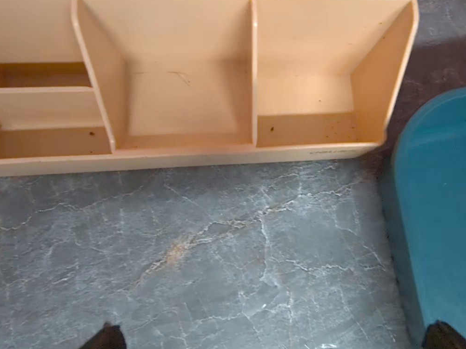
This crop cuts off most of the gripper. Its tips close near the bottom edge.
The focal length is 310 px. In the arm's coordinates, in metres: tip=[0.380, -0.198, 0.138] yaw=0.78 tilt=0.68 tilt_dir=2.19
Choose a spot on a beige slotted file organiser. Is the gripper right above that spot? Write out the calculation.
Beige slotted file organiser: at (220, 45)
Spot straight below the gripper: (251, 278)
Gap right in the image ~ -0.023 m
Gap up in the image ~ 0.131 m
Image right, in the arm's axes = (cos(yaw), sin(yaw)) = (cos(0.78), sin(0.78)) = (0.711, 0.703)
Image up, in the arm's axes = (-sin(yaw), cos(yaw)) = (-0.703, 0.711)
Move = gap right * image right + gap up * image up = -0.023 * (0.711, 0.703) + 0.131 * (-0.703, 0.711) = (-0.108, 0.077) m
Goal = tip + move = (0.380, -0.198) + (-0.108, 0.077) = (0.272, -0.121) m
Distance to move = sqrt((-0.108)**2 + 0.077**2) = 0.133 m
Lined up (within 0.02 m)? 0.133 >= 0.02, so no
